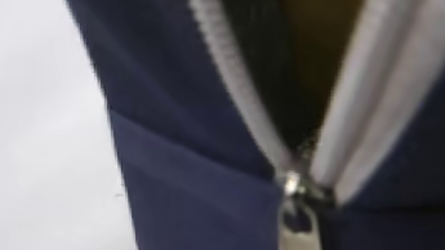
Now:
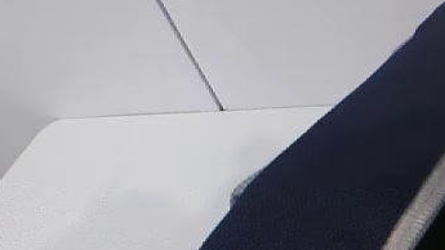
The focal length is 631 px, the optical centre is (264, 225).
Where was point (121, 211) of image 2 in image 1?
out of view
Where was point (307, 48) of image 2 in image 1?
out of view
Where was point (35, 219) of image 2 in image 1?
out of view
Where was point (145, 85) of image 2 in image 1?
out of view
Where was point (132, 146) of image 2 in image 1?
out of view
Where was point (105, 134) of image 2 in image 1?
out of view
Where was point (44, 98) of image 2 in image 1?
out of view
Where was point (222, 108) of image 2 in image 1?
out of view
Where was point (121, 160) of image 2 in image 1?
out of view
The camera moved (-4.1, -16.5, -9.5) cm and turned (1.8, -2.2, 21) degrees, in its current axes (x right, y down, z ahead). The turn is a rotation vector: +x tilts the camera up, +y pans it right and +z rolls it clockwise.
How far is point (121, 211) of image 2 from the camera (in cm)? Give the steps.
Same point in image 1: out of view, so can't triangulate
Estimated depth ~ 63.5 cm
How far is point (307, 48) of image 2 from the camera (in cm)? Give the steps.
Same point in image 1: out of view, so can't triangulate
Estimated depth ~ 58.8 cm
